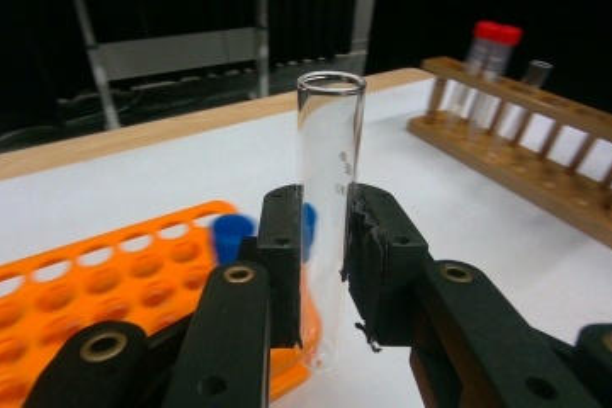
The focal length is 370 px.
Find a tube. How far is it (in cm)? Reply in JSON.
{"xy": [332, 90], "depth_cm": 7.2}
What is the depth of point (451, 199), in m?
0.346
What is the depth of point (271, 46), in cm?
227.3
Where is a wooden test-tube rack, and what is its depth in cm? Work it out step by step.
Position in the image: (609, 213)
Opposite edges: (518, 192), (553, 94)
Size in pixels = √((553 - 518)² + (192 - 94)²) = 104 px
True size ≈ 9.1 cm
Distance from the camera = focal length · true size / size in pixels = 370 · 9.1 / 104 = 32.4 cm
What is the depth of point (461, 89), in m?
0.392
